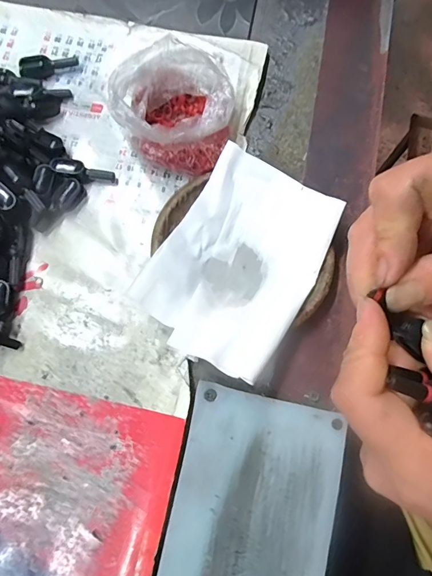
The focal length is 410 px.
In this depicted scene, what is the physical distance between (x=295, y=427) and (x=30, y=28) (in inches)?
13.96

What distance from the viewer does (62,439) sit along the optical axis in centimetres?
26.1

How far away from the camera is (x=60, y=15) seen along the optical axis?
0.321m

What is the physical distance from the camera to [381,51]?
12.09 inches

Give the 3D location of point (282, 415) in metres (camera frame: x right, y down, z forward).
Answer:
(0.041, 0.079, 0.254)

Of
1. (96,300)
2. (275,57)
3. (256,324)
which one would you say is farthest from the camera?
(275,57)

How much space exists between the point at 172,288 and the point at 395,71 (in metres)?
1.069

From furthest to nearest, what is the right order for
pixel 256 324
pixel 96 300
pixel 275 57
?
pixel 275 57, pixel 96 300, pixel 256 324

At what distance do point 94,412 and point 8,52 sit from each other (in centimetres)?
28.1

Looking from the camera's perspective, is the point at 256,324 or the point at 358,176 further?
the point at 358,176

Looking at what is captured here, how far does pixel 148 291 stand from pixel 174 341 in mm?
35

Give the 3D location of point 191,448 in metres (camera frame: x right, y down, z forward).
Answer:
(-0.015, 0.099, 0.254)

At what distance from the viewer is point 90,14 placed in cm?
31.9

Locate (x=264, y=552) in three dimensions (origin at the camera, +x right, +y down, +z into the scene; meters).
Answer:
(0.029, 0.154, 0.240)

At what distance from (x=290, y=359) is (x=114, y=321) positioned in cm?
11.9

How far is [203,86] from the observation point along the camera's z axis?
284mm

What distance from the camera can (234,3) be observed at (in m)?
0.320

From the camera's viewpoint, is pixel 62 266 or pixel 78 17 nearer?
pixel 62 266

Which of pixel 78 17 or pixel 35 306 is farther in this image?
pixel 78 17

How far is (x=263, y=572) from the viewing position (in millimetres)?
238

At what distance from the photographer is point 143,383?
266 millimetres

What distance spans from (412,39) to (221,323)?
114.9cm

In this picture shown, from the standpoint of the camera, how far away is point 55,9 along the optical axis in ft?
1.061
